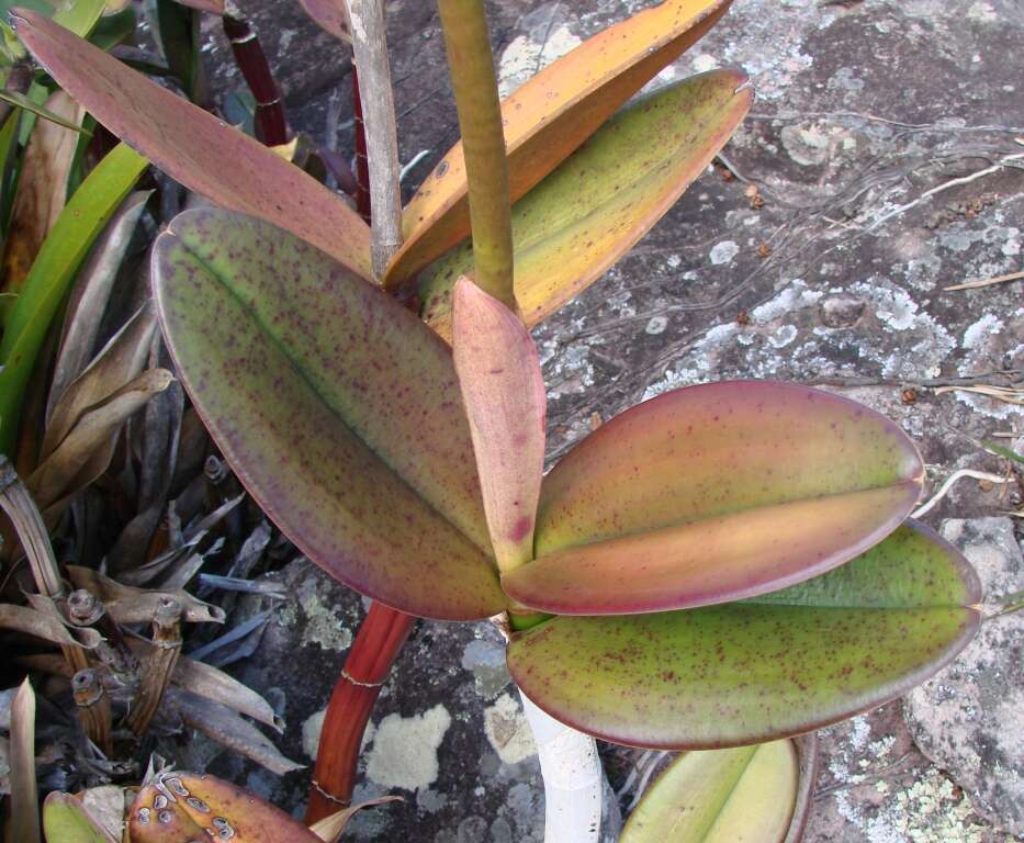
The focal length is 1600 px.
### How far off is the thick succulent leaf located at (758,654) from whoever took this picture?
approx. 37 cm

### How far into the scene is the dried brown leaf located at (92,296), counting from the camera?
approx. 54 cm

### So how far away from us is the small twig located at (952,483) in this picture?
approx. 56 cm

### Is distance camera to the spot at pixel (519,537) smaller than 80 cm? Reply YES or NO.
YES

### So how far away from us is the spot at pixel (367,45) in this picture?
approx. 42 cm

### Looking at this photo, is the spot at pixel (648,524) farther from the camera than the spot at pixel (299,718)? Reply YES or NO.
NO

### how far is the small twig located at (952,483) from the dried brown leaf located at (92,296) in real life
approx. 30 cm

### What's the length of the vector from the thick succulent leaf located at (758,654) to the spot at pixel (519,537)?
approx. 6 cm

